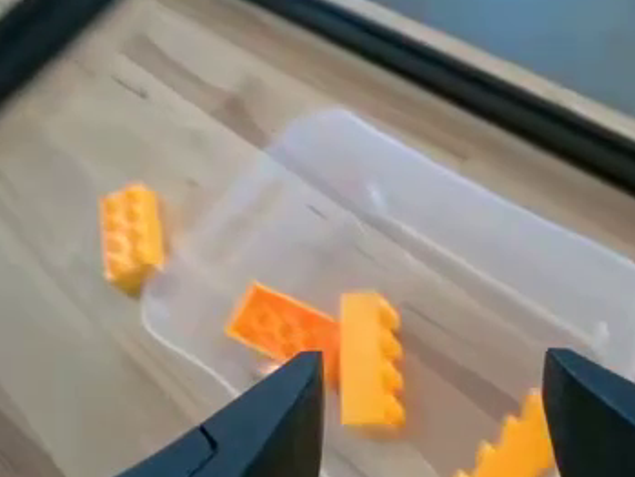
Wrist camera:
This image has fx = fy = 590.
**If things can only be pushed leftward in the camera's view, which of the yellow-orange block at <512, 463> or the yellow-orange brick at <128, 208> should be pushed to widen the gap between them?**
The yellow-orange brick.

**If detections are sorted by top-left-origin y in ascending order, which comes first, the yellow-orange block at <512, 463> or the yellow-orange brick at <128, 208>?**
The yellow-orange brick.

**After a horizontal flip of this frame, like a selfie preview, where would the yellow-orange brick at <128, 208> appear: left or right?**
Right.

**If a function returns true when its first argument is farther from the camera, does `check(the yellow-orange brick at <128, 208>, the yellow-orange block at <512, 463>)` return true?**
Yes.

